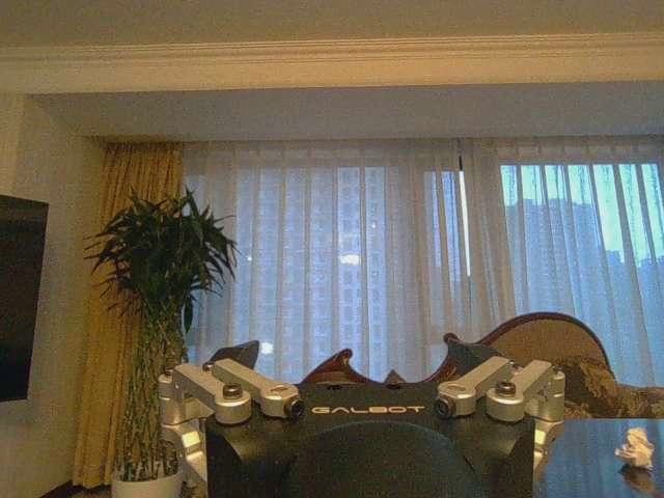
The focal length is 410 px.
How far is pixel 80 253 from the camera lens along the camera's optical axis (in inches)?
103.66

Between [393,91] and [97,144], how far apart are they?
2042 mm

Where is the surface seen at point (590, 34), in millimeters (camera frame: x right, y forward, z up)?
(1315, 2074, 1127)

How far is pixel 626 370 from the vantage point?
270.8 centimetres

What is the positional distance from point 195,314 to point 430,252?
5.533ft

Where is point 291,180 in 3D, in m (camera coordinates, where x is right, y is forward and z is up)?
(-0.314, 2.987, 0.545)

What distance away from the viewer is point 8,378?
6.123 feet

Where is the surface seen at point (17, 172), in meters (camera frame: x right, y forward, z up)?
(-1.669, 2.130, 0.432)

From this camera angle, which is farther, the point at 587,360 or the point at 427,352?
the point at 427,352

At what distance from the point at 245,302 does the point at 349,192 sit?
3.526 feet

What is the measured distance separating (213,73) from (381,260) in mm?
1575

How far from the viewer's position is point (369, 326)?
9.210 ft

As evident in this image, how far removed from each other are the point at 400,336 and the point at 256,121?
5.568 ft

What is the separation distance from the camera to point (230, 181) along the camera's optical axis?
2.998m

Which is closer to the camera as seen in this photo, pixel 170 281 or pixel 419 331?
pixel 170 281

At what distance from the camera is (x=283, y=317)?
2.827 meters

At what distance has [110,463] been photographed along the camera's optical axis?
8.538 ft

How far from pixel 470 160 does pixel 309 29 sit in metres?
1.533

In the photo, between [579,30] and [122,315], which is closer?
[579,30]

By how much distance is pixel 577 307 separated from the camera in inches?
110.12

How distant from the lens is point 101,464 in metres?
2.615
